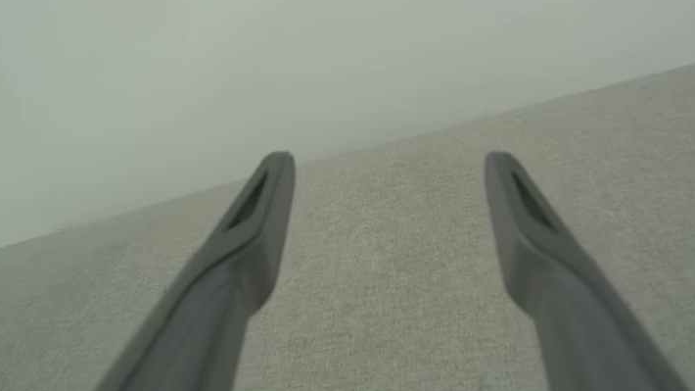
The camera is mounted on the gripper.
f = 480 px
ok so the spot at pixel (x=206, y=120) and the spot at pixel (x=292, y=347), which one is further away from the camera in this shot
the spot at pixel (x=206, y=120)
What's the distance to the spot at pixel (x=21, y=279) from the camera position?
52.6 centimeters
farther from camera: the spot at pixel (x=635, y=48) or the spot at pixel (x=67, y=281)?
the spot at pixel (x=635, y=48)
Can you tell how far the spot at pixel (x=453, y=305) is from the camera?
27.6 centimeters
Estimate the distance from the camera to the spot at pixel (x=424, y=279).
30.0 centimeters
